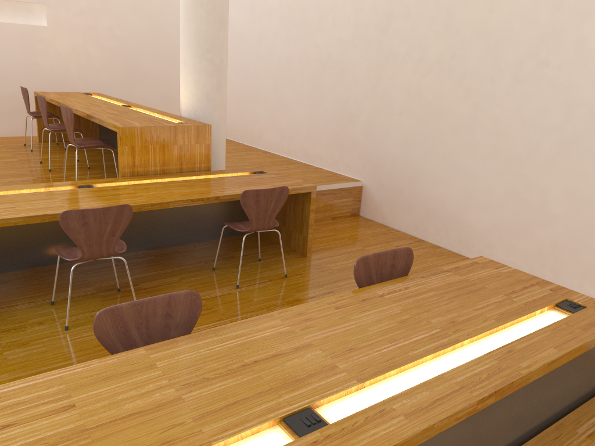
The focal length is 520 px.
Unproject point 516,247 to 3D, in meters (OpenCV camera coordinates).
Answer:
(1.75, 0.19, 4.10)

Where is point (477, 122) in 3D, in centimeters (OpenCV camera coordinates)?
(148, -83, 425)

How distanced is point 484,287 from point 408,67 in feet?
9.83

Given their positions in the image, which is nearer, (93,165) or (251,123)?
(93,165)

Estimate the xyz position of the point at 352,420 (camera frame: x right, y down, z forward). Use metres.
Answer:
(0.15, 0.53, 1.39)

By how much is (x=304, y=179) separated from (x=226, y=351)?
3739 millimetres

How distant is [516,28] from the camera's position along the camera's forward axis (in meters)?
3.87

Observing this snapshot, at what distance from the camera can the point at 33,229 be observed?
3601 mm

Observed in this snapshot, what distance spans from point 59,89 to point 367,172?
4315 mm

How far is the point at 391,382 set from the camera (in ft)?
5.28

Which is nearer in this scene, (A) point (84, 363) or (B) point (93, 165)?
(A) point (84, 363)

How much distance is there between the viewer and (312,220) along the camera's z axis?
13.6ft

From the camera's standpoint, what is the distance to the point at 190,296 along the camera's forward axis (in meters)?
1.89

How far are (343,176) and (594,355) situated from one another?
12.4 ft

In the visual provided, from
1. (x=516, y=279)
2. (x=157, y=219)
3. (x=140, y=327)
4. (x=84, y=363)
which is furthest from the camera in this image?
(x=157, y=219)

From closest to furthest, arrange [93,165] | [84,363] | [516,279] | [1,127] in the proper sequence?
[84,363] → [516,279] → [93,165] → [1,127]

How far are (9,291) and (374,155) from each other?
3.47 metres

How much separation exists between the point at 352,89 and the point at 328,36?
0.70 m

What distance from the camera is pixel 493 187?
13.8 ft

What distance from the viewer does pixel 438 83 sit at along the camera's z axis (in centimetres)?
451

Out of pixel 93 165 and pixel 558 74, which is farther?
pixel 93 165

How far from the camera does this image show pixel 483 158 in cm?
424

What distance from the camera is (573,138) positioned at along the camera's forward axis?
3.64 meters
